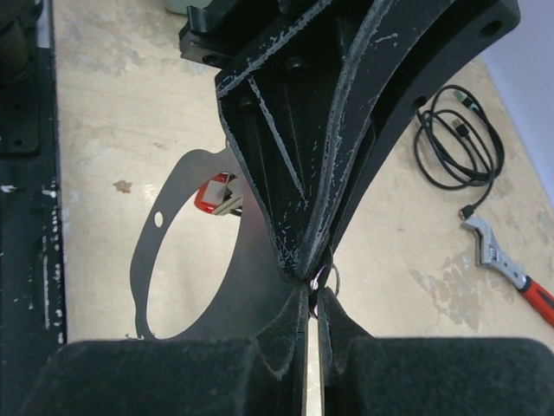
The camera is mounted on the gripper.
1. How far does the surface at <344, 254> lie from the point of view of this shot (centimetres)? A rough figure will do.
approx. 43cm
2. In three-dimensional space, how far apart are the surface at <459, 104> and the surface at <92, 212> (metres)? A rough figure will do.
approx. 0.57m
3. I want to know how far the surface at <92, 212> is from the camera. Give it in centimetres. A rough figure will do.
approx. 37cm
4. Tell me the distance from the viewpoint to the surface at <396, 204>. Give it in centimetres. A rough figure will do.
approx. 49cm
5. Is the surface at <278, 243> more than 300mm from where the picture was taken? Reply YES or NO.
NO
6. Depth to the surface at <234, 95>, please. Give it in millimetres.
approx. 149mm
